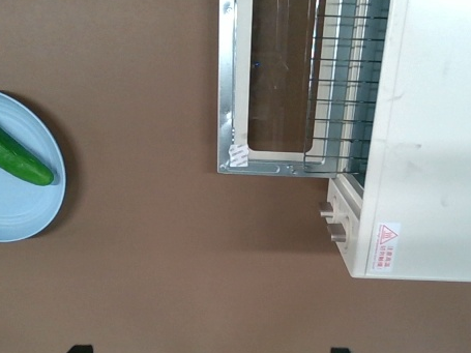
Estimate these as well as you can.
Gripper needs to go left or right to reach the oven at (468, 117)? Format: JSON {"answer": "right"}
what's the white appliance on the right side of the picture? a toaster oven
How much do I need to move up or down, in my own frame, to center the gripper on the oven at (468, 117)? [centimetres] Format: JSON Count up as positive. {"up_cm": 11.0}
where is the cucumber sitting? The cucumber is on the light blue plate.
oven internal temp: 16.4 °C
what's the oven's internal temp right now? The oven's internal temp is 16.4 °C.
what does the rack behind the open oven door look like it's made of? metal wire
Along the gripper's pointing direction, how far is the fingertip plane from the oven at (468, 117)? [centimetres] Format: JSON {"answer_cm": 21.5}
